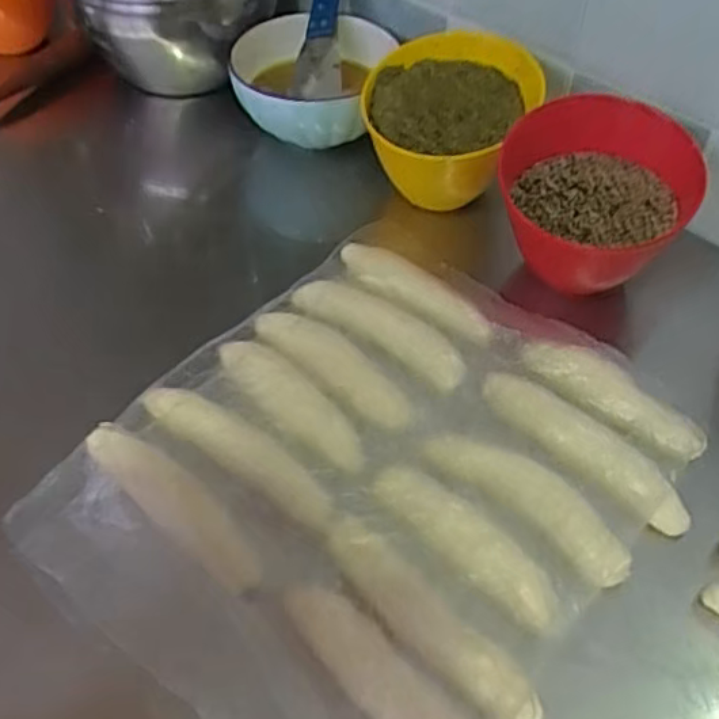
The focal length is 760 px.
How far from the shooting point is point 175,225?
38.16 inches

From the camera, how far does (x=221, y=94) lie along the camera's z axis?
2.866 feet

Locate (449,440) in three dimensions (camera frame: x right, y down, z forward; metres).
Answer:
(0.066, 0.059, 0.561)

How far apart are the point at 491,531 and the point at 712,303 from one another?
41.5 centimetres

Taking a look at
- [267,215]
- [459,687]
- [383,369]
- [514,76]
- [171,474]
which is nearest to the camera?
[459,687]

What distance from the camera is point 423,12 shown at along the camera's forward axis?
32.68 inches

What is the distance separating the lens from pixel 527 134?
2.181 ft

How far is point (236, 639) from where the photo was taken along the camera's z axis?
1.537 ft

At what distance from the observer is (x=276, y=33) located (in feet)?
2.769

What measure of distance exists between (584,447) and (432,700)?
8.39 inches

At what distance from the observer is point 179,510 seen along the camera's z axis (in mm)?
526

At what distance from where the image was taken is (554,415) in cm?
57.3

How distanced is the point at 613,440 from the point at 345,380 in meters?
0.205

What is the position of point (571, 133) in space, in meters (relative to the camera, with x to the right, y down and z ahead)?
(0.186, -0.198, 0.668)

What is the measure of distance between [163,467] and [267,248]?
46.1 centimetres

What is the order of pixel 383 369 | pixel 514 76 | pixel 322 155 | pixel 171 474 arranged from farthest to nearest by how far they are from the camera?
pixel 322 155
pixel 514 76
pixel 383 369
pixel 171 474

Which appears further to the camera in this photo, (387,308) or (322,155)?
(322,155)

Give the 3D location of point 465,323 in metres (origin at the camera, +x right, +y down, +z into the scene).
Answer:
(0.088, -0.030, 0.629)

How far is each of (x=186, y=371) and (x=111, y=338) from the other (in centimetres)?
55.1

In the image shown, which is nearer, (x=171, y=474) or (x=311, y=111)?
(x=171, y=474)

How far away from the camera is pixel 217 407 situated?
572 millimetres

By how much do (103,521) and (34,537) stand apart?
49mm

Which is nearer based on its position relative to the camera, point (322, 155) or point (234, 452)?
point (234, 452)
